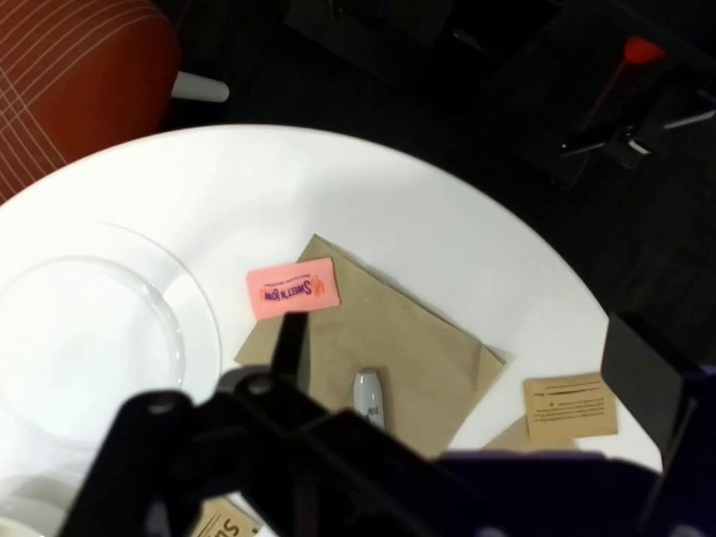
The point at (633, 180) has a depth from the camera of 1.143 m.
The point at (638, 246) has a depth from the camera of 1.165 m.
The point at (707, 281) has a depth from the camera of 1.174 m.
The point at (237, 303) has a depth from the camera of 0.383 m.
